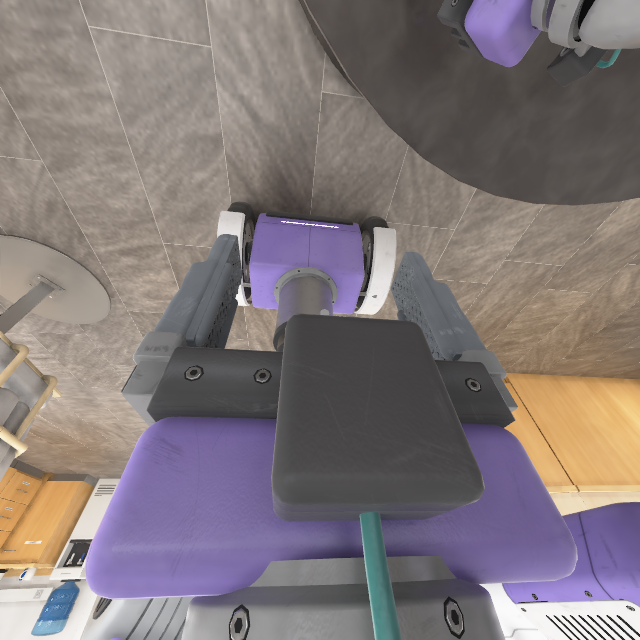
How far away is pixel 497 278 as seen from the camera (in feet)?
4.079

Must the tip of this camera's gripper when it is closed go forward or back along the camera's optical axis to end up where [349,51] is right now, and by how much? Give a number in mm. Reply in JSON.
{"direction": "forward", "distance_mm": 132}

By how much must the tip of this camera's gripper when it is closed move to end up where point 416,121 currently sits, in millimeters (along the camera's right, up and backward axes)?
(125, 224, -178)

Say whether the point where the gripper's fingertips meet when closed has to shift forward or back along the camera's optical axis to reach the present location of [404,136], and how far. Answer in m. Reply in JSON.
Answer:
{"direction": "forward", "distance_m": 0.189}

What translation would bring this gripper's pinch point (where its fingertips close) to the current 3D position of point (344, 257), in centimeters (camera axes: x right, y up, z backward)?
(7.4, 15.7, -62.8)

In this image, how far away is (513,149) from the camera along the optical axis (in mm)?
358

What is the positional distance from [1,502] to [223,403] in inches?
184.19

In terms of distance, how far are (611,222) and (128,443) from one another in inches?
154.41

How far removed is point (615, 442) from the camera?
1.566 metres

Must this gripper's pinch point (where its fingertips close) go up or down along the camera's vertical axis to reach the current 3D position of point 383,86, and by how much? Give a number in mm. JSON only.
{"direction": "up", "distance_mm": 247}

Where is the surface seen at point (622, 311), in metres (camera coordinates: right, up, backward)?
(1.691, 0.048, -1.430)

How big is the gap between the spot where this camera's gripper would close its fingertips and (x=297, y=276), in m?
0.589

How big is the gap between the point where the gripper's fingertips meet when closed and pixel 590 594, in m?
0.325

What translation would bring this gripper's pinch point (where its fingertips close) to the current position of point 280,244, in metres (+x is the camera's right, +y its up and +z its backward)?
(-0.120, 0.195, -0.620)

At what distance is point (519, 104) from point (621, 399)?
2.534 m

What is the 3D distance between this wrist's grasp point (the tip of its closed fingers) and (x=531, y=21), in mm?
195

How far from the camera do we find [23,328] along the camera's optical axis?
1.405 m

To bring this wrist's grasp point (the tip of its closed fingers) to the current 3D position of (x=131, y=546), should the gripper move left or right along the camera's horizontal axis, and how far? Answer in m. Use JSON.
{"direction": "left", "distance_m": 0.032}

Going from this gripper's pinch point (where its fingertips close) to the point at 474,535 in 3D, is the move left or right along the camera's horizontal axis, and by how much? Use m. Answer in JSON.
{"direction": "right", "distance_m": 0.029}

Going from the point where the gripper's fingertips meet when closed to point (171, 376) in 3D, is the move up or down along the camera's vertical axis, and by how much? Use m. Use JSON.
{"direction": "down", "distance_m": 0.048}
